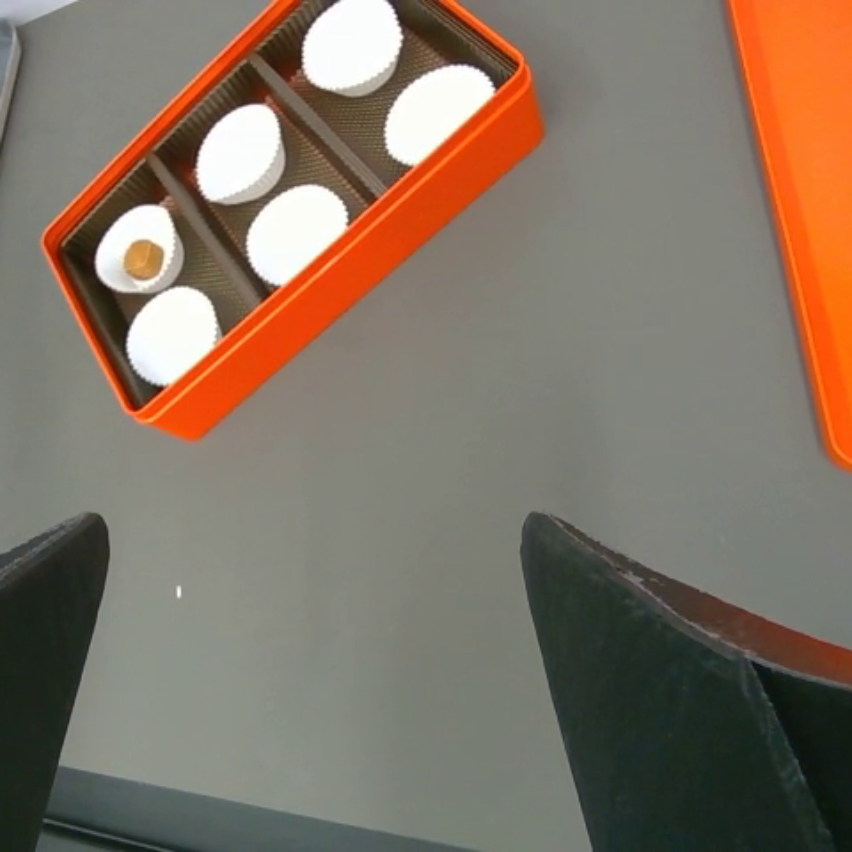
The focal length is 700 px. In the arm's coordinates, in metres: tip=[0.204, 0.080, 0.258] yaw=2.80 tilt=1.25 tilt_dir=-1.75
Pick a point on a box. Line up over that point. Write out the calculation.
Box: pixel (348, 267)
Going straight down, the gripper lands at: (524, 617)
Gap right in the image ≈ -0.080 m
Gap up in the image ≈ 0.208 m
Image right, in the arm's axes = (cos(yaw), sin(yaw)) = (cos(2.80), sin(2.80)) = (-0.942, 0.335)
Image up, in the arm's axes = (-sin(yaw), cos(yaw)) = (-0.335, -0.942)
Move = gap right × image right + gap up × image up = -0.080 × (-0.942, 0.335) + 0.208 × (-0.335, -0.942) = (0.006, -0.223) m
Target = tip + move = (0.204, 0.080) + (0.006, -0.223) = (0.210, -0.143) m
Length of the move = √(0.006² + (-0.223)²) = 0.223 m
Lined up to begin with (within 0.02 m)? 0.223 ≥ 0.02, so no
